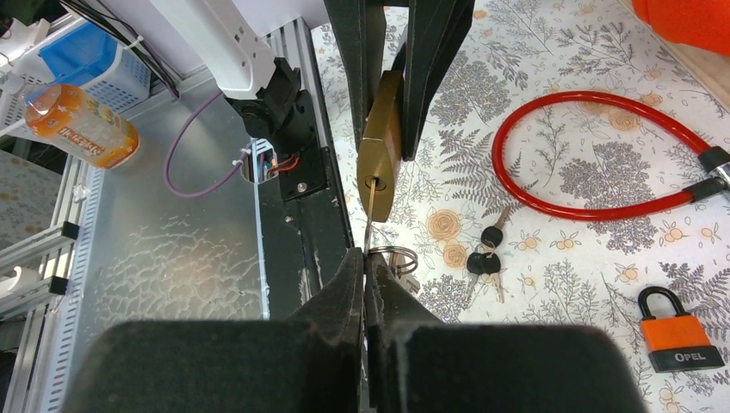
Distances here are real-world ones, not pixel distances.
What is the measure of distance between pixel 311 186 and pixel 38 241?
0.550m

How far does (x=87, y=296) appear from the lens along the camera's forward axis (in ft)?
1.970

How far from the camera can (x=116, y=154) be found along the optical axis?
2.280ft

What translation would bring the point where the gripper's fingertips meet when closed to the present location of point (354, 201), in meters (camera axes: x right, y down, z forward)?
(-0.018, -0.030, 0.354)

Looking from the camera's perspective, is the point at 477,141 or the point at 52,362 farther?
the point at 52,362

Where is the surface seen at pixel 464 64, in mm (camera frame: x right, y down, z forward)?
(139, -213, 539)

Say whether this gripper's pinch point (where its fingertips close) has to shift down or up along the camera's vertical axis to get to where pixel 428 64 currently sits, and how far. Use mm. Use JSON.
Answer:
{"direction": "up", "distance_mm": 77}

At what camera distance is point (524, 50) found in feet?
1.684

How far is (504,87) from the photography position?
19.67 inches

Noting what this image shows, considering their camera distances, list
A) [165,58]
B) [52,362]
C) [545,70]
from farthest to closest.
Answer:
[165,58] → [52,362] → [545,70]

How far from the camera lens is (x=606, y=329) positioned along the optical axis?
0.348 metres

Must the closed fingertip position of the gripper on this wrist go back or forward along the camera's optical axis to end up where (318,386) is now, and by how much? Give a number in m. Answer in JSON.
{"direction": "back", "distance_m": 0.109}

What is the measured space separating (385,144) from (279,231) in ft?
1.322

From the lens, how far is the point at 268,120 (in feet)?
1.570

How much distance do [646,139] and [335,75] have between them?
449 mm

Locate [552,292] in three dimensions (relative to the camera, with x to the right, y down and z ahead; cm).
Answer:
(18.7, 8.3, 37.7)

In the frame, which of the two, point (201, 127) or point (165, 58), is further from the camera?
point (165, 58)

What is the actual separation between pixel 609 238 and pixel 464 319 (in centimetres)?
17.1

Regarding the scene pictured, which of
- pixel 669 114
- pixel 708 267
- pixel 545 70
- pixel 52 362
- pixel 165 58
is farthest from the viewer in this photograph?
pixel 165 58

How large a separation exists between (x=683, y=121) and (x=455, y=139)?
0.246 meters

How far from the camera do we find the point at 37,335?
1.979ft

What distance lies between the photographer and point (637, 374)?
1.074 feet

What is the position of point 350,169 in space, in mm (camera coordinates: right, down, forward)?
(-25, -58, 529)

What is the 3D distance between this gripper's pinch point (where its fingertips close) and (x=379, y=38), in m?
0.098

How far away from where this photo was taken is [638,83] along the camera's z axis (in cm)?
43.8

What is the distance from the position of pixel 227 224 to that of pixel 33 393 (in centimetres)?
38.6

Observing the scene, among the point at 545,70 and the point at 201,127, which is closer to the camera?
the point at 545,70
